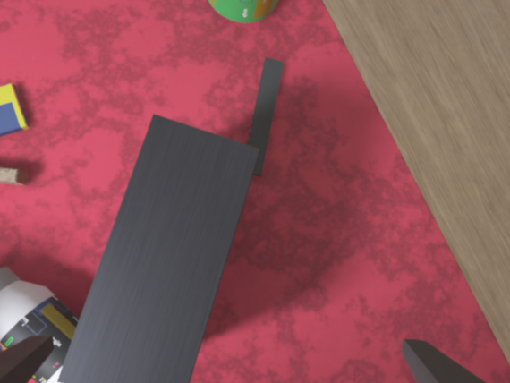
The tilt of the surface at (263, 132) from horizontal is 0 degrees.
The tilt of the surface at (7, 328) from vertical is 82 degrees.
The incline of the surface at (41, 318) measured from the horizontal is 38 degrees.
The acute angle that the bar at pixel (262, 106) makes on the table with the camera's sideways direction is 79 degrees.
